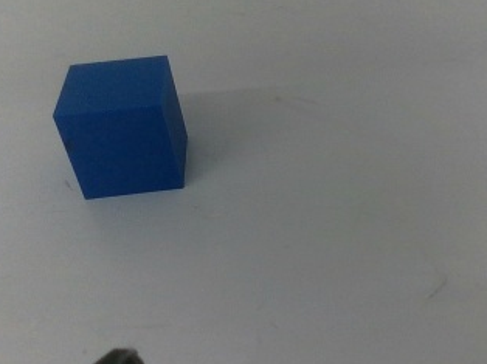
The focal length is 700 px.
estimated width of the blue cube @ [121, 127]:
0.064m
